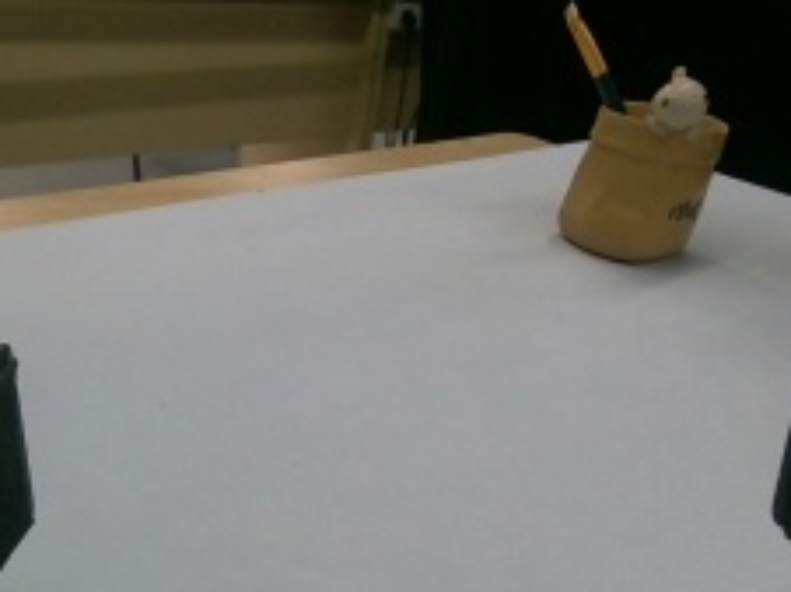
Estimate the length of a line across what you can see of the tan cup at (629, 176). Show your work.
True size ≈ 7.1 cm
Endpoints: (582, 159), (700, 202)
Size in the image = √((700 − 582)² + (202 − 159)²) = 126 px
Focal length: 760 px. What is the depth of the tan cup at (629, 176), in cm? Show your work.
Depth = focal length × true size ÷ size in the image = 760 × 7.1 ÷ 126 = 42.8 cm
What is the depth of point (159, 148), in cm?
174.8
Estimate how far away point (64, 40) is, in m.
1.509
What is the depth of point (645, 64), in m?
1.169
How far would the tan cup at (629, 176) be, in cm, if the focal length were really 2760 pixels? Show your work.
Depth = focal length × true size ÷ size in the image = 2760 × 7.1 ÷ 126 = 155.5 cm
